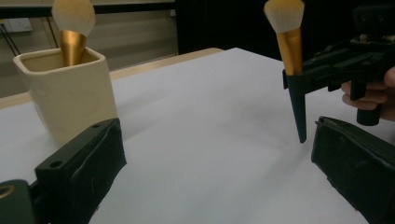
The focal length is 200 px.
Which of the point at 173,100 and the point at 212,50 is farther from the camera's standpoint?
the point at 212,50

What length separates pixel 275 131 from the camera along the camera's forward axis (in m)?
0.32

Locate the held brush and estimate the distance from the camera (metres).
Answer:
[290,42], 0.201 metres

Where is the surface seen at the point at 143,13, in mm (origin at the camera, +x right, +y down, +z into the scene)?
(-431, -772, 1580)

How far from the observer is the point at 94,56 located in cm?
25.9

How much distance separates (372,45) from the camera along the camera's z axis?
220mm

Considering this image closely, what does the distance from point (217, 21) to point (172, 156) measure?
1326mm

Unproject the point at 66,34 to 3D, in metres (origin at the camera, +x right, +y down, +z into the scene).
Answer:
(-0.164, -0.097, 0.251)

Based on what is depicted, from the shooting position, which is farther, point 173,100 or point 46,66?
point 173,100

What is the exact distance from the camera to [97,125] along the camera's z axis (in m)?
0.08

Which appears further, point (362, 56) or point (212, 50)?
point (212, 50)

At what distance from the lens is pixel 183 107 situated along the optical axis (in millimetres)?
362

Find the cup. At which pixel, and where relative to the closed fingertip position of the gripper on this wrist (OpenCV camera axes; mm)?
(70, 100), offset (-153, -20, 112)

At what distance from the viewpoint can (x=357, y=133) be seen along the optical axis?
72mm

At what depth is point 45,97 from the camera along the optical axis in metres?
0.21

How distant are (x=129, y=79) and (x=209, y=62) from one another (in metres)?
0.22

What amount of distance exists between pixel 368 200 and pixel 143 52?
1.83 m

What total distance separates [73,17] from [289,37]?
253 millimetres

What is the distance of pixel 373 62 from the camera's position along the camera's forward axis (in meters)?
0.19
